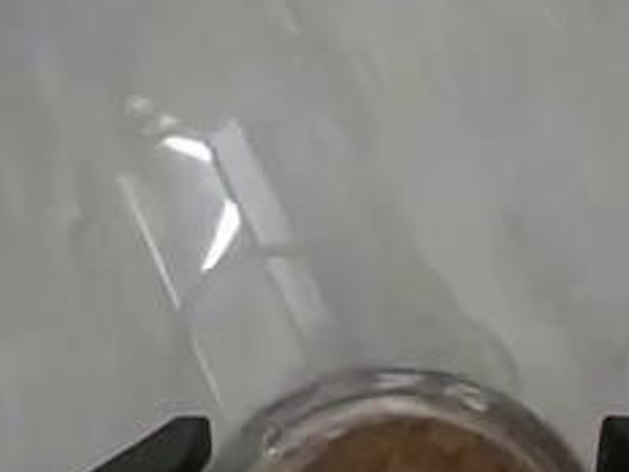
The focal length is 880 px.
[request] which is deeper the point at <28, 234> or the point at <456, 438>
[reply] The point at <28, 234>.
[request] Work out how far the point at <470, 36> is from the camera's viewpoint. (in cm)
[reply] 14.3 centimetres.
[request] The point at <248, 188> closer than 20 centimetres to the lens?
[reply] Yes.
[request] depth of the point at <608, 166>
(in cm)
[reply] 13.7 centimetres.
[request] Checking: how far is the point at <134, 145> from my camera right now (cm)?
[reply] 14.1 centimetres.
